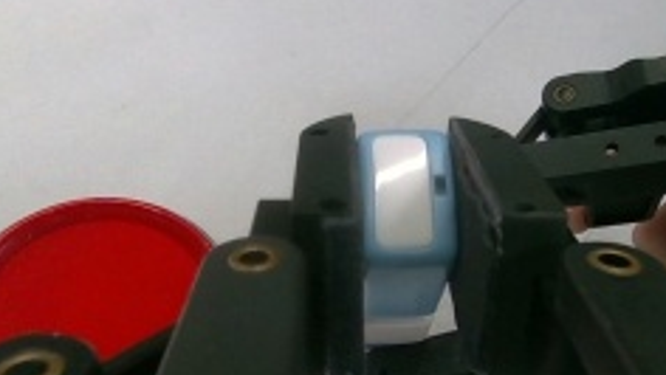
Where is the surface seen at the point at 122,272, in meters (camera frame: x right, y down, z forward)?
(-0.063, 0.026, 0.186)

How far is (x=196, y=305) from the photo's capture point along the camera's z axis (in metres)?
0.07

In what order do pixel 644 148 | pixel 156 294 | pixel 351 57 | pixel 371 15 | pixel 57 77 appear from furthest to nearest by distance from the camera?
pixel 371 15 → pixel 351 57 → pixel 57 77 → pixel 156 294 → pixel 644 148

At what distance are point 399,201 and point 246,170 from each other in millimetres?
143

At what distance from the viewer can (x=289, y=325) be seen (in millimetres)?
66

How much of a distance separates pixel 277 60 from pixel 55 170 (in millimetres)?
107

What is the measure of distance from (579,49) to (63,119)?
260 mm

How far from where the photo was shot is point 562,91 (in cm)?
14.7

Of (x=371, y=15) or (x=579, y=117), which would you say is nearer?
(x=579, y=117)

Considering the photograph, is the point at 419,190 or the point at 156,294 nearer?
the point at 419,190

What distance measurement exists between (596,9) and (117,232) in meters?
0.30

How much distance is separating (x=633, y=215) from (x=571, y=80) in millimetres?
38

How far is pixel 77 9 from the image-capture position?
0.904 feet

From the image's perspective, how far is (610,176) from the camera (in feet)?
0.45

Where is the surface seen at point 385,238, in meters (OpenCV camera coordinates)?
(0.008, 0.008, 0.098)

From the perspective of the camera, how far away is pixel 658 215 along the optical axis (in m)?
0.16

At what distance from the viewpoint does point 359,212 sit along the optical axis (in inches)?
3.38

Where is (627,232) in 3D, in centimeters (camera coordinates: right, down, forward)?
(12.2, 1.9, 24.7)

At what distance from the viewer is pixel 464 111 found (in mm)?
282

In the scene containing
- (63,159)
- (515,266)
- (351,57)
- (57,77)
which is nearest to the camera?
(515,266)

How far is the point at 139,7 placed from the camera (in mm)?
285

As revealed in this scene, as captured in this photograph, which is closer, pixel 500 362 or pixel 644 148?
pixel 500 362
